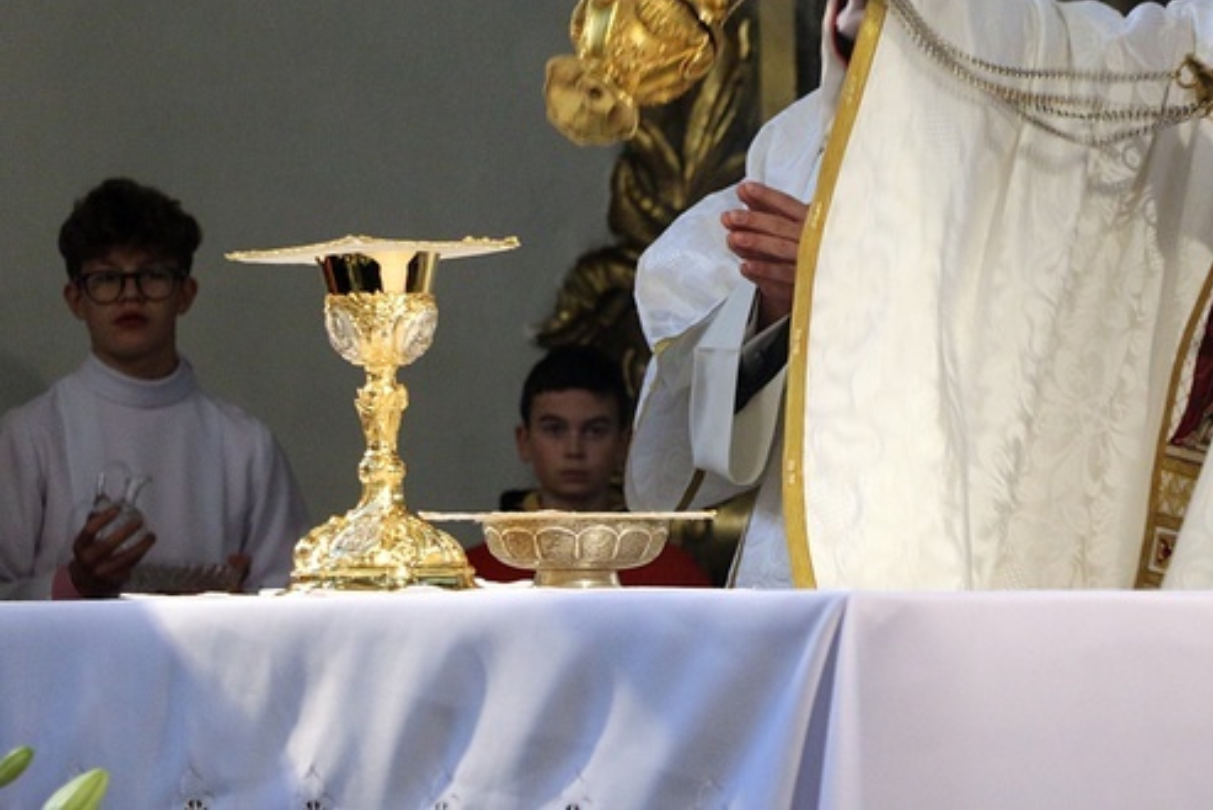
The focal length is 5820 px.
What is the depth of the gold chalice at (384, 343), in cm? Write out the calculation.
Endpoints: (366, 235), (366, 590)
Physical span ~ 36.1 cm
Span in pixels = 590 - 235 = 355 px
Depth = focal length * physical span / span in pixels = 5820 * 36.1 / 355 = 591.8 cm
